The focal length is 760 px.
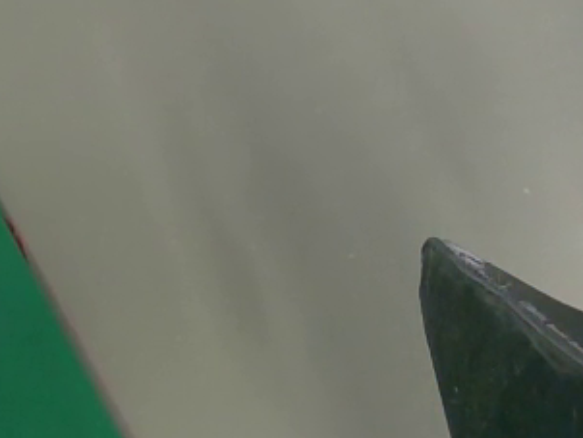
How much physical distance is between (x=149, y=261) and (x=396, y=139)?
0.144m

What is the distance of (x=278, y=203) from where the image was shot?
0.383 metres

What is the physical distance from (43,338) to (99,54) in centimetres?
16.1

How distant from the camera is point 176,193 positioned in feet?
1.313

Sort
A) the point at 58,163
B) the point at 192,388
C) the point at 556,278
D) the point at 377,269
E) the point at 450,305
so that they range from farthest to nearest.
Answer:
the point at 58,163, the point at 192,388, the point at 377,269, the point at 556,278, the point at 450,305

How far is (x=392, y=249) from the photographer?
365 millimetres

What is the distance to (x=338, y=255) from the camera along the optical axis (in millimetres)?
373

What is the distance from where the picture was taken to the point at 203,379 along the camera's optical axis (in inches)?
15.38

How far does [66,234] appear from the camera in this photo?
419 mm

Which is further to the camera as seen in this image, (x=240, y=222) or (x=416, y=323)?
(x=240, y=222)

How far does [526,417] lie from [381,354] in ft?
0.853

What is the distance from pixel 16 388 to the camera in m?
0.355

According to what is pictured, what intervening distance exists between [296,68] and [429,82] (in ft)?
0.218

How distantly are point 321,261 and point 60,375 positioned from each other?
147 mm

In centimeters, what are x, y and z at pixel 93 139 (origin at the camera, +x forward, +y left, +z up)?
(41.7, 11.2, 4.5)

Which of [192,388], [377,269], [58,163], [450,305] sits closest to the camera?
[450,305]

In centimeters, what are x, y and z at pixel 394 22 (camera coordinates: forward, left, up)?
(36.9, -5.0, 9.6)

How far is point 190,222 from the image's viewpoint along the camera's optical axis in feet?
1.303

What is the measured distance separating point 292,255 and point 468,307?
0.831ft

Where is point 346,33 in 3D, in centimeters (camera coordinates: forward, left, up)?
(37.6, -2.7, 9.2)

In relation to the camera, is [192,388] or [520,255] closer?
[520,255]

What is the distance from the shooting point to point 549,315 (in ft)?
0.357
